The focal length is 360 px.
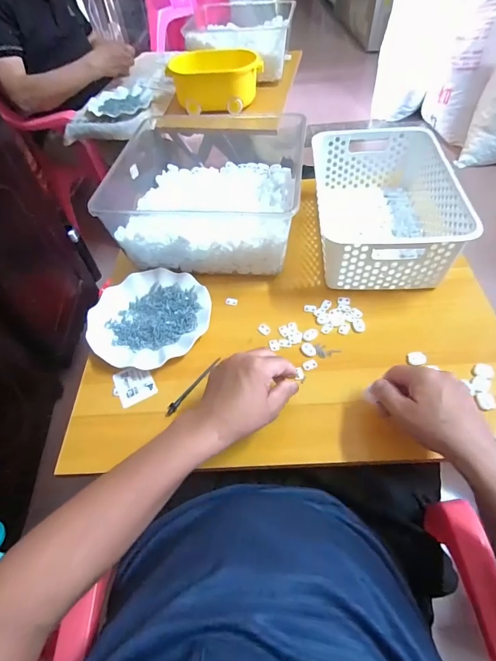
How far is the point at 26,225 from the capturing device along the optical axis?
0.894 metres

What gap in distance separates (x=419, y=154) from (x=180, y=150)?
0.772m

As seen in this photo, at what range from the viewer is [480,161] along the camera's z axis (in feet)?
5.307

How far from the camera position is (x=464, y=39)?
1.506 m

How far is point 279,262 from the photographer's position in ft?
1.860

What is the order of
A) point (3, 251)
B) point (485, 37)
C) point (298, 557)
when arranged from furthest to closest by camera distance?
point (485, 37) > point (3, 251) > point (298, 557)

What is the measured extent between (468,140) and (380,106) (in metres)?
0.585

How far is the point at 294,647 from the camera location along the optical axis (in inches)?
9.42

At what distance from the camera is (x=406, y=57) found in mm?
1773

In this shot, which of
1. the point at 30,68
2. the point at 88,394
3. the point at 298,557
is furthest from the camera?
the point at 30,68

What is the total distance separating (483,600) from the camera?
341mm

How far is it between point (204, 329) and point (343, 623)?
14.55 inches

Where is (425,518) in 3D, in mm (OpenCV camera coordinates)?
(219, 231, 448)

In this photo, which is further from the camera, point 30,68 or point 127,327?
point 30,68

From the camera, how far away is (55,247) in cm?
101.4

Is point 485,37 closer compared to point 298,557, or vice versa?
point 298,557

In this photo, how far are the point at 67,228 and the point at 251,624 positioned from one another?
1243mm

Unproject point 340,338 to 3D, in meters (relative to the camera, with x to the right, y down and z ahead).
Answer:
(0.134, 0.012, 0.528)

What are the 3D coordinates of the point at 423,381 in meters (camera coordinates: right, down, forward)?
(0.181, 0.053, 0.377)

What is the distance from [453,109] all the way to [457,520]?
1.893 m

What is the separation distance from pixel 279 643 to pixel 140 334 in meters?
0.403

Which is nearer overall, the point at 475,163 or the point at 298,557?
the point at 298,557

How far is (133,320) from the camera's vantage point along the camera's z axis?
1.846 feet
